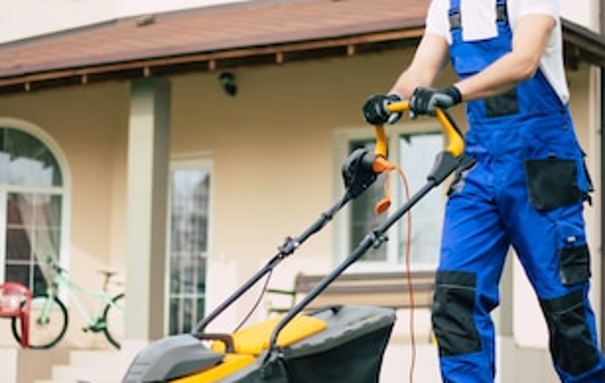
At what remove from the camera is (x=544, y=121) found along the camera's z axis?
6.76 m

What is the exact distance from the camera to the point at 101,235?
60.9 ft

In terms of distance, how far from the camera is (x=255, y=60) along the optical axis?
15077mm

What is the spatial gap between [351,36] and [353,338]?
8.08 meters

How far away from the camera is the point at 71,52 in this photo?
54.9 ft

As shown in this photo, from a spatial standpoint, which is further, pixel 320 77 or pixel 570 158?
pixel 320 77

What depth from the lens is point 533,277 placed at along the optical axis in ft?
22.3

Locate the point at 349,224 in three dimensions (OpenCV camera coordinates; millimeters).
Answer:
(467, 321, 16993)

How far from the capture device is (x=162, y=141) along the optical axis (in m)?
16.3

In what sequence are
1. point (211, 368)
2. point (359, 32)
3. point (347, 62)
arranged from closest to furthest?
1. point (211, 368)
2. point (359, 32)
3. point (347, 62)

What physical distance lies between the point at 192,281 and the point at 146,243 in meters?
2.31

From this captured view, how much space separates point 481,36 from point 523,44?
334 mm

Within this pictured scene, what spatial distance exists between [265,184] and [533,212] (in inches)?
426

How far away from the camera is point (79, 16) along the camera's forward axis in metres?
18.6

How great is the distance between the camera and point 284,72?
17.4 metres

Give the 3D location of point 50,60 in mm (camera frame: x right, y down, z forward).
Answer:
(-2411, -1252, 16394)

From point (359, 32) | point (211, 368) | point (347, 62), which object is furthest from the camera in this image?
point (347, 62)

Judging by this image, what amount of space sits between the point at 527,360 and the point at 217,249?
13.2 ft

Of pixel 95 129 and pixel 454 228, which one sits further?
pixel 95 129

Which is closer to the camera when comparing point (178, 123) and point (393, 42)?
point (393, 42)

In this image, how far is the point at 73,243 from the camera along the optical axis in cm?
1843

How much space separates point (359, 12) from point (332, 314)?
8.99 metres

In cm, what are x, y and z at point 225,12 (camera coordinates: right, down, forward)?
(-79, -183, 1757)
